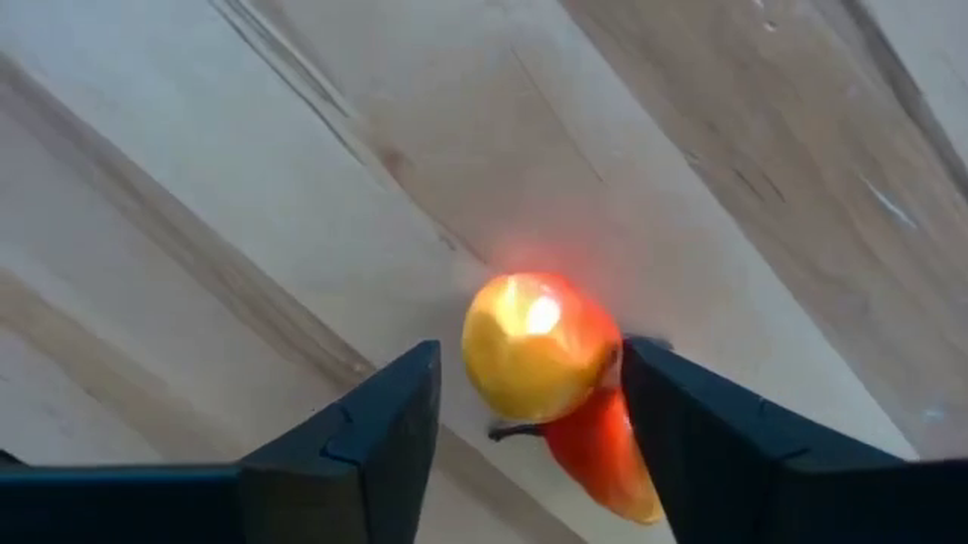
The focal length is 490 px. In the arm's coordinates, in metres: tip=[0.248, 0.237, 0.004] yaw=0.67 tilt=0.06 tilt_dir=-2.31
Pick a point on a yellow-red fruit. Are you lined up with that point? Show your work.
Yellow-red fruit: at (548, 363)
Spot straight below the gripper: (540, 355)
Offset right in the image ≈ 0.000 m
Offset up in the image ≈ 0.006 m
Image right, in the arm's axes = (cos(yaw), sin(yaw)) = (cos(0.67), sin(0.67)) = (0.784, 0.621)
Image up, in the arm's axes = (-sin(yaw), cos(yaw)) = (-0.621, 0.784)
Move = offset right × image right + offset up × image up = 0.000 × (0.784, 0.621) + 0.006 × (-0.621, 0.784) = (-0.004, 0.005) m
Goal = tip + move = (0.248, 0.237) + (-0.004, 0.005) = (0.244, 0.242) m
Length of the move = √((-0.004)² + 0.005²) = 0.006 m
Lined up (within 0.02 m)? 0.006 < 0.02, so yes
